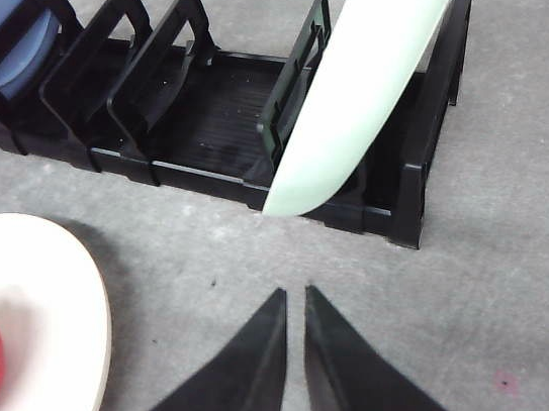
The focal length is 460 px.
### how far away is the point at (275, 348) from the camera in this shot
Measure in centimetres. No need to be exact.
Around 9 cm.

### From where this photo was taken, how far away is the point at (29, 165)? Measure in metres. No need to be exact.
Around 0.36 m.

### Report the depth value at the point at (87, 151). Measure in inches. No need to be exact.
Around 13 in.

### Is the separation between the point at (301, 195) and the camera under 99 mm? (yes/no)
No.

